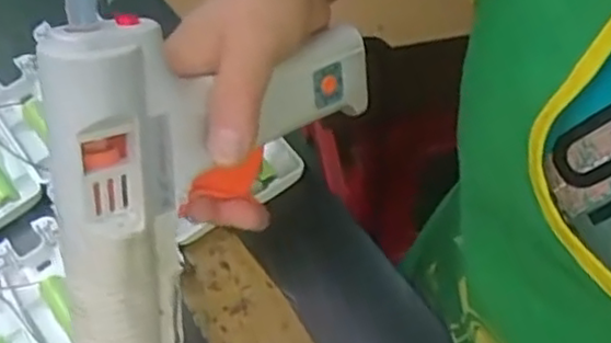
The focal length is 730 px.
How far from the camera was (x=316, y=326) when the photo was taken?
1.336 ft

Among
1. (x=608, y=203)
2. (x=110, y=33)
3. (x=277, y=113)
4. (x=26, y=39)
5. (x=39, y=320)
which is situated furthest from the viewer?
(x=26, y=39)

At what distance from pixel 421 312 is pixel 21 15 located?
13.46 inches

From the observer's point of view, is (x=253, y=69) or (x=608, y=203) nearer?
(x=608, y=203)

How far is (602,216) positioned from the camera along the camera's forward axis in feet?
0.831

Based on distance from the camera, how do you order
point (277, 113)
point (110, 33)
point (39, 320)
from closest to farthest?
1. point (110, 33)
2. point (277, 113)
3. point (39, 320)

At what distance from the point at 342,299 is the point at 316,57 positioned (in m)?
0.142

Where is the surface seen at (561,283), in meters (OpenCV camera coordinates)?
(0.091, 0.040, 0.258)

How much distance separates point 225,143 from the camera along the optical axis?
0.305 metres

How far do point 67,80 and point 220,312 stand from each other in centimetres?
18.7

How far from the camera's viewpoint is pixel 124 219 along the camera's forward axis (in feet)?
1.000

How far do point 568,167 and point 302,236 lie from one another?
0.201m

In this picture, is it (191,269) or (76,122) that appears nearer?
(76,122)

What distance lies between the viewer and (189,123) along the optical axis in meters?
0.318

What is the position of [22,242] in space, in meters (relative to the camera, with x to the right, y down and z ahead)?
(-0.175, 0.044, 0.450)

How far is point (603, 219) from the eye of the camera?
25.3 centimetres

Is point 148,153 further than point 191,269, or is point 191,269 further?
point 191,269

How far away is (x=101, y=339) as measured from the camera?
32.0cm

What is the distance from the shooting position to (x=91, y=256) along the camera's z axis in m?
0.303

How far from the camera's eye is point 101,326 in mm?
317

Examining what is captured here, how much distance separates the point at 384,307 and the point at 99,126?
19.8 centimetres

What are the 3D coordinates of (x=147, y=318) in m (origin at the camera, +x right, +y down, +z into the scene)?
(-0.071, 0.066, 0.325)

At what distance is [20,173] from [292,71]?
0.684 feet
